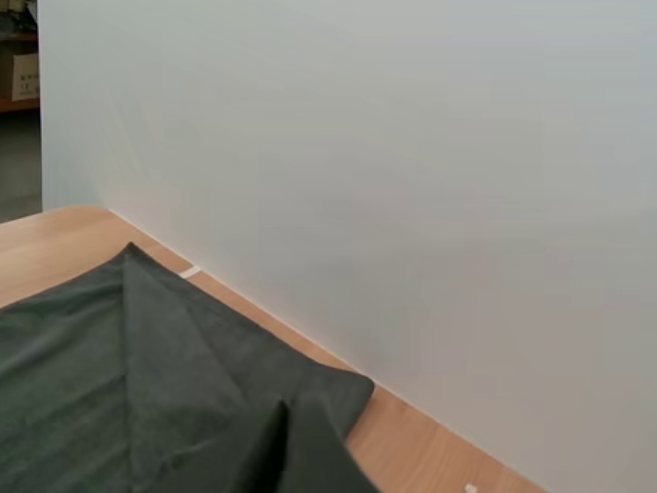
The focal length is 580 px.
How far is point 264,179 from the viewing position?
0.695m

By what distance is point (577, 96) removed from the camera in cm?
48.2

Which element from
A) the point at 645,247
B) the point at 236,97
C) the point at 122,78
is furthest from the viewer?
the point at 122,78

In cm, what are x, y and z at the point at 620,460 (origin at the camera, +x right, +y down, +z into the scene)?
(29.6, 21.8, 56.0)

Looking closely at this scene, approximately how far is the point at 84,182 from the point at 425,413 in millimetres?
599

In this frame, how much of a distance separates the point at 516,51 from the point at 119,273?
534 millimetres

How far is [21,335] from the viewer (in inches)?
24.02

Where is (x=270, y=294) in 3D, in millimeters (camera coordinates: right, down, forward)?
(-74, 62, 748)

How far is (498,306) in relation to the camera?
1.909 ft

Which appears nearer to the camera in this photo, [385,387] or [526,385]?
[526,385]

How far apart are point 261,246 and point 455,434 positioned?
1.070 ft

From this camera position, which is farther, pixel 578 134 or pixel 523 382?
pixel 523 382

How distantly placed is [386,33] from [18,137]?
2265 mm

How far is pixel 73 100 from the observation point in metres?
0.835

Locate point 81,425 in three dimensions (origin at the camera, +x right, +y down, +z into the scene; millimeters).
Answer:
(-228, 165, 538)

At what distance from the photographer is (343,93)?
23.69 inches

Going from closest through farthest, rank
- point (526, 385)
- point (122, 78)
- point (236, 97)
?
1. point (526, 385)
2. point (236, 97)
3. point (122, 78)

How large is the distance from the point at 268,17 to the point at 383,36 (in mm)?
138

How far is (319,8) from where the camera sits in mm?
585

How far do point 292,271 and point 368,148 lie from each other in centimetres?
19.5

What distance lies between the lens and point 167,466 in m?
0.520

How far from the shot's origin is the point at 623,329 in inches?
20.48

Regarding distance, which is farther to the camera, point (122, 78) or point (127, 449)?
point (122, 78)
